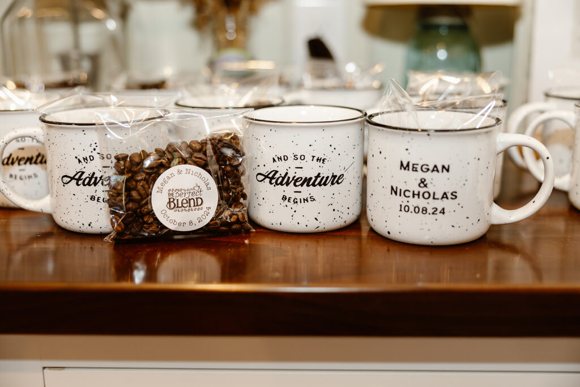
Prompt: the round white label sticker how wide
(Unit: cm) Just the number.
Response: 4.7

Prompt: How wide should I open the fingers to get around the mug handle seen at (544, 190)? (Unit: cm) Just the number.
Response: 4.4

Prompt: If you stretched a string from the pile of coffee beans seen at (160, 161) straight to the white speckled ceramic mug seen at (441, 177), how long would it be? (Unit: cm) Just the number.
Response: 19.1

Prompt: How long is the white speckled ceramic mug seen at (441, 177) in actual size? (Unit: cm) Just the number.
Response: 12.6

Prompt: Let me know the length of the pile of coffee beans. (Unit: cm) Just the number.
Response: 9.6

